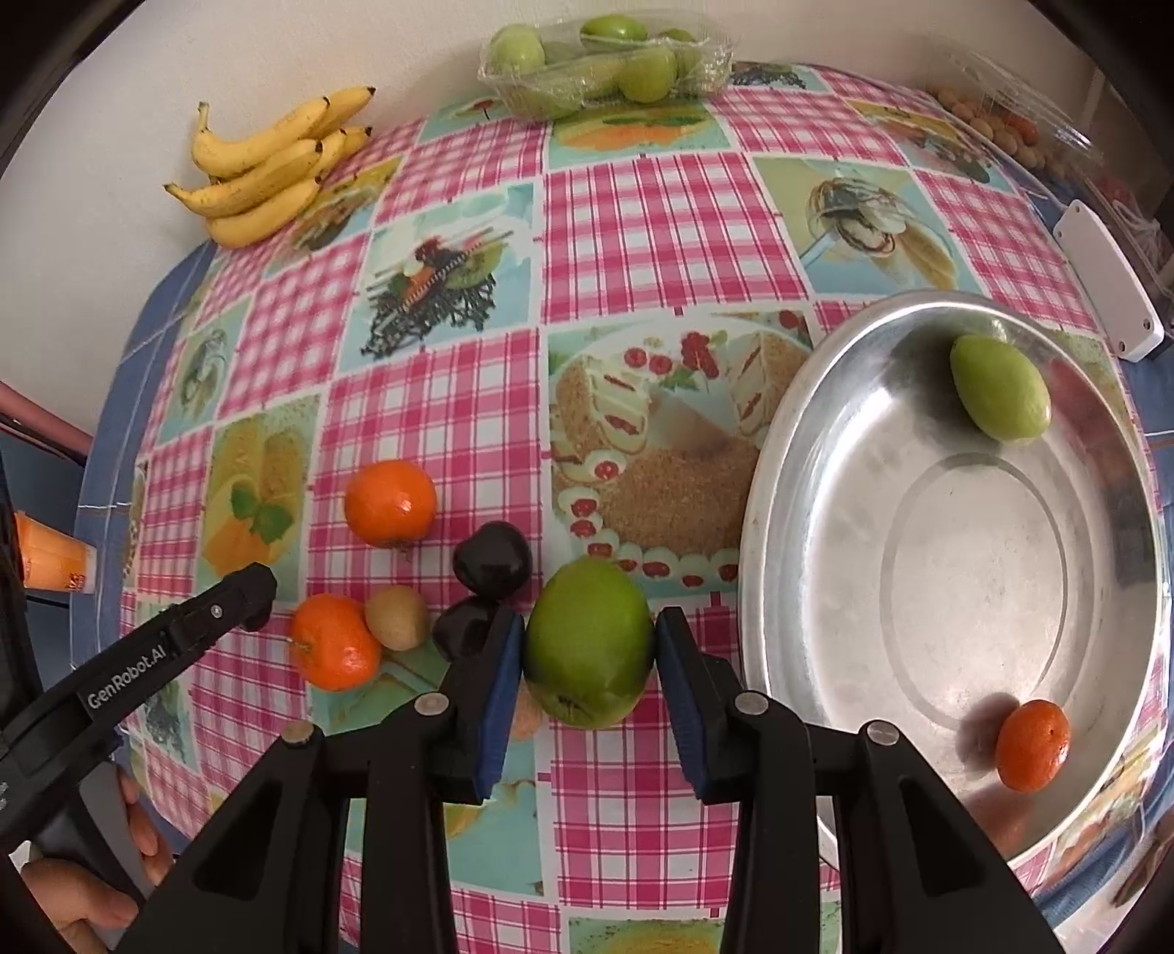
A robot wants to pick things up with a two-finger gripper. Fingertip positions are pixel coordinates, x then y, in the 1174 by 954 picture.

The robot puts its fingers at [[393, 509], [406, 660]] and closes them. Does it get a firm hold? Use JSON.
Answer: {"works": false, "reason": "blocked"}

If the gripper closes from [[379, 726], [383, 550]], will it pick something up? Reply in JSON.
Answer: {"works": false, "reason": "blocked"}

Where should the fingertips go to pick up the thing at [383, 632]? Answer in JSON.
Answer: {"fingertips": [[371, 568], [376, 718]]}

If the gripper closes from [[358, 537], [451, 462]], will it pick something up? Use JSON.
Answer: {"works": true}

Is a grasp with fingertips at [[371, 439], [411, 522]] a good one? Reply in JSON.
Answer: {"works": false, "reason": "finger_hits_object"}

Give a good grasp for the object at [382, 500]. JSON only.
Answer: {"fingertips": [[383, 577], [434, 445]]}

